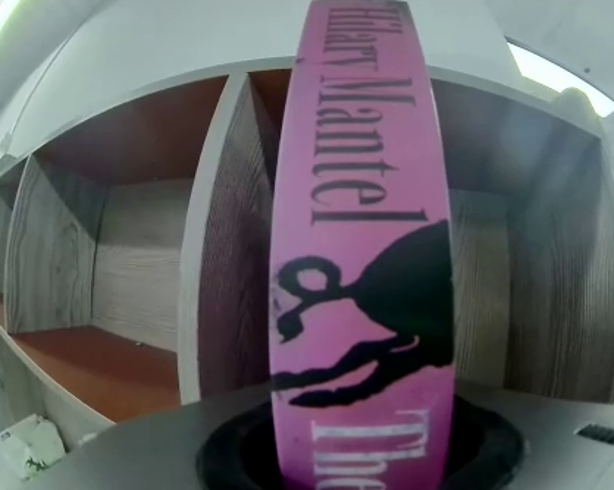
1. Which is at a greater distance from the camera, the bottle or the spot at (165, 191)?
Not visible
2. If I'm looking through this camera, how far away is the spot at (294, 189)? (Unit: millimeters) Number only.
66
3. Locate the pink book and estimate the distance from the camera (millimeters).
(363, 251), 58 millimetres
